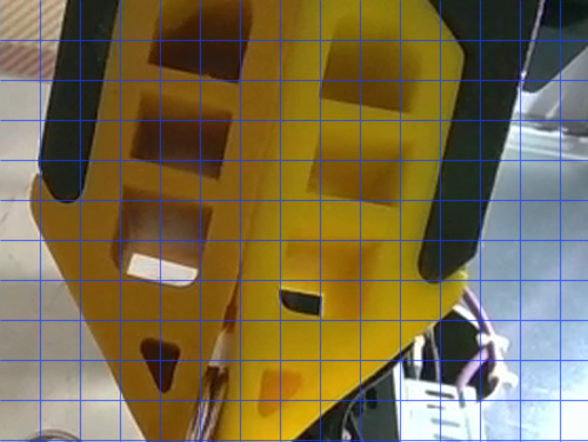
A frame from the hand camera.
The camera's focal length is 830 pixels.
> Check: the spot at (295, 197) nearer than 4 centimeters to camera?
no
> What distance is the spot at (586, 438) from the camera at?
Roughly 52.1 centimeters from the viewpoint.
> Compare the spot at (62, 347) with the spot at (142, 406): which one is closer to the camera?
That would be the spot at (142, 406).
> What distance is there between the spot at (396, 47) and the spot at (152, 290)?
Best guess: 3.9 centimeters.
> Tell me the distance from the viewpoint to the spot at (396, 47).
It's about 9.5 centimeters away.
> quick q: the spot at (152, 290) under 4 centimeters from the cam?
no
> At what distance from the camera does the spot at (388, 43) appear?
Looks like 9.5 centimeters.
